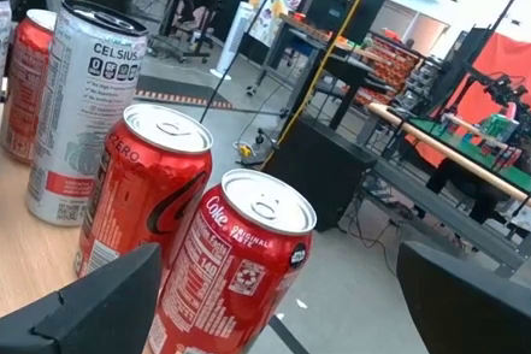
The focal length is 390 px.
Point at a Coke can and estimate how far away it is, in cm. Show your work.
Location: (35, 29)
Endpoints: (13, 156), (38, 10)
Apparent span = sqrt((38 - 13)^2 + (156 - 10)^2) = 148 px
Physical span: about 12.7 cm
Distance = focal length * physical span / apparent span = 390 * 12.7 / 148 = 33.5 cm
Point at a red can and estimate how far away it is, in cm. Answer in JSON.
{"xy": [243, 251], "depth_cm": 18.2}
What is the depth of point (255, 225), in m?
0.184
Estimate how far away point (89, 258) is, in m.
0.234
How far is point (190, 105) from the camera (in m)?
3.445
